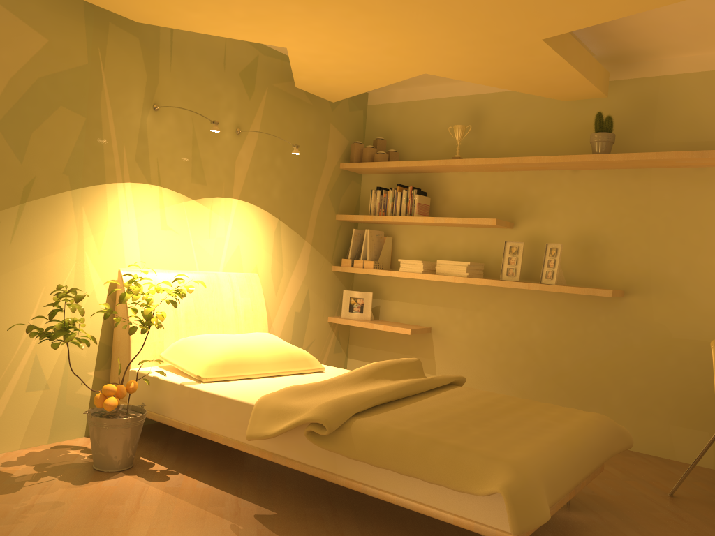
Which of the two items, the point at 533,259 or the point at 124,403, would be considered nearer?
the point at 124,403

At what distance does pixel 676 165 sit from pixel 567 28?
4.35 ft

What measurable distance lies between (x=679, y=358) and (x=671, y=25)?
1.87m

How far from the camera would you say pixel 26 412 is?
298 cm

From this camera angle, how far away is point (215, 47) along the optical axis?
12.3 feet

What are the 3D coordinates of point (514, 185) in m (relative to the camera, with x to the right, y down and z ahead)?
(1.09, -0.57, 4.30)

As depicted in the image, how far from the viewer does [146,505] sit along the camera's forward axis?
2451 mm

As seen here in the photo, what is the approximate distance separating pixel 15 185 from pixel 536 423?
255 centimetres

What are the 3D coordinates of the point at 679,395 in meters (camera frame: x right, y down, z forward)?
(1.90, 0.75, 3.65)

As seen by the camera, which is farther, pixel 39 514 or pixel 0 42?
pixel 0 42

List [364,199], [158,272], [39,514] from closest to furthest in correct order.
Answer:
[39,514]
[158,272]
[364,199]

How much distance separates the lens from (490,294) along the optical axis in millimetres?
4370

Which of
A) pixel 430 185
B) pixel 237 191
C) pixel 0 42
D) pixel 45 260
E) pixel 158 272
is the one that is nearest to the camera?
pixel 0 42

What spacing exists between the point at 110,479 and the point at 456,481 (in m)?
1.57

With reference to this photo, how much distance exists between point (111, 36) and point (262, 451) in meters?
2.23

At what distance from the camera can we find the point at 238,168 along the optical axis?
3.97m

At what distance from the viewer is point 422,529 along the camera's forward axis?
7.98 ft

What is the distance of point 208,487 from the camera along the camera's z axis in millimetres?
2688

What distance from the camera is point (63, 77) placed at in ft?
9.89

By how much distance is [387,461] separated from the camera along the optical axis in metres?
2.18

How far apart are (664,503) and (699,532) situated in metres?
0.32

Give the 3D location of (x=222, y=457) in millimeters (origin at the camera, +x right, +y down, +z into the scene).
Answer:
(-674, 945, 3088)

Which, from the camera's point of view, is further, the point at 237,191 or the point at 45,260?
the point at 237,191
